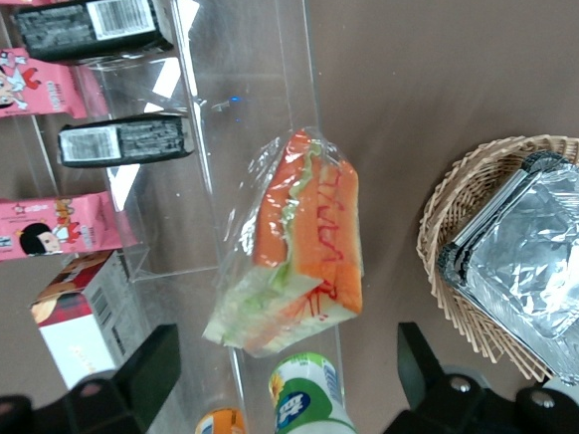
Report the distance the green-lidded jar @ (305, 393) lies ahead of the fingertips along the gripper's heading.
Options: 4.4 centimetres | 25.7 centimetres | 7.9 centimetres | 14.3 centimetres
7.9 centimetres

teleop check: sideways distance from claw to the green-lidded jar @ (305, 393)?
right 0.3 centimetres

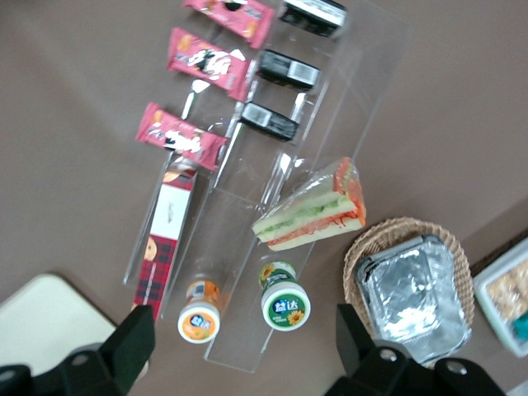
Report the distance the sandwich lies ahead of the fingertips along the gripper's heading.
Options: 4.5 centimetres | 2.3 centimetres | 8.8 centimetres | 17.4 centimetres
17.4 centimetres

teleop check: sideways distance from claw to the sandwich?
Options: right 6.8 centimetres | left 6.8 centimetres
right 6.8 centimetres

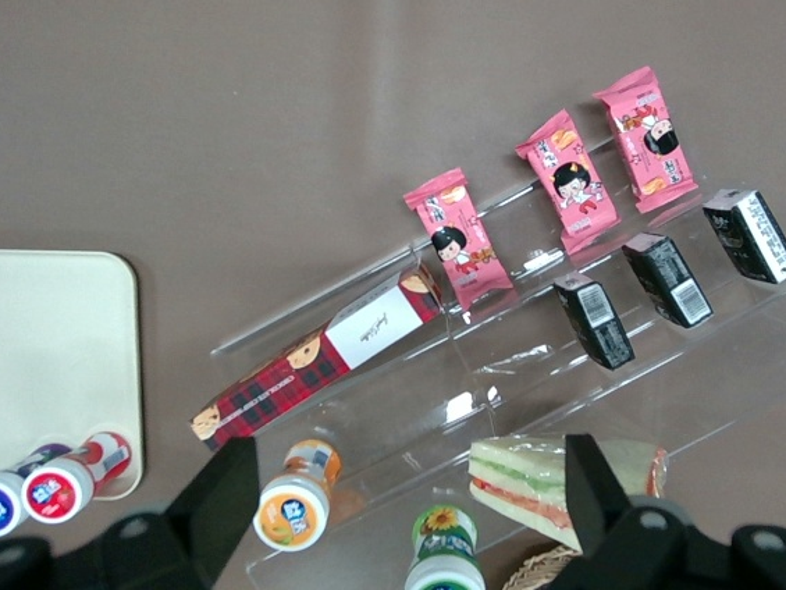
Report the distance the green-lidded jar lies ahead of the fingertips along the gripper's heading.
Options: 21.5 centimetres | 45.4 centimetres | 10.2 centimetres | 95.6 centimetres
21.5 centimetres

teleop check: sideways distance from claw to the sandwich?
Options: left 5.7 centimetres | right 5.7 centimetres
right 5.7 centimetres

